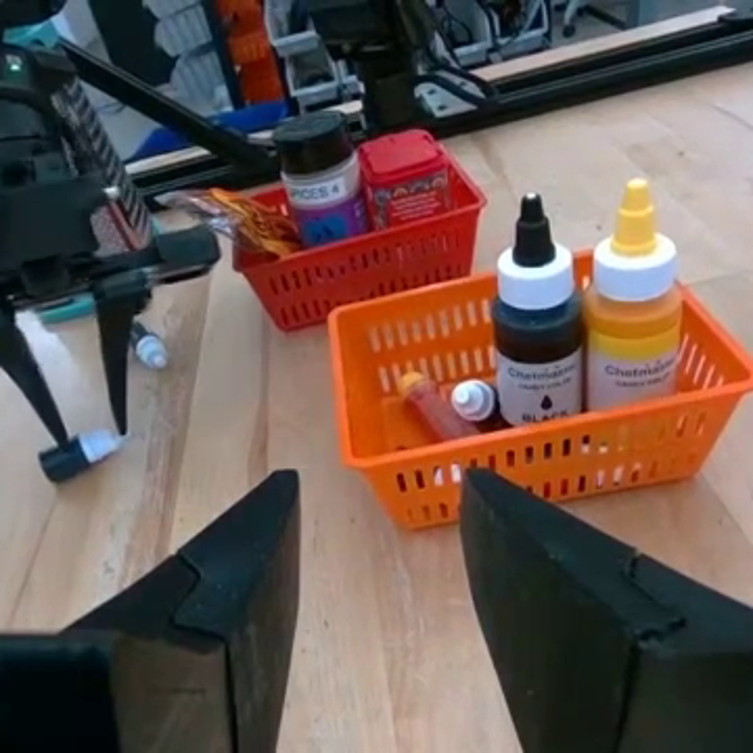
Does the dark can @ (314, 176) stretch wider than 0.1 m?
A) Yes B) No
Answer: B) No
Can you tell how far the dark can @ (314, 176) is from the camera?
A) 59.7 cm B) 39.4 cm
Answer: B) 39.4 cm
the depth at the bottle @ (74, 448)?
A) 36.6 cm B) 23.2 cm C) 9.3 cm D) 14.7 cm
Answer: A) 36.6 cm
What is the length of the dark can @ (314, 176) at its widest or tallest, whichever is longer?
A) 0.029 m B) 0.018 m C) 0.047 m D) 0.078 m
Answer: D) 0.078 m
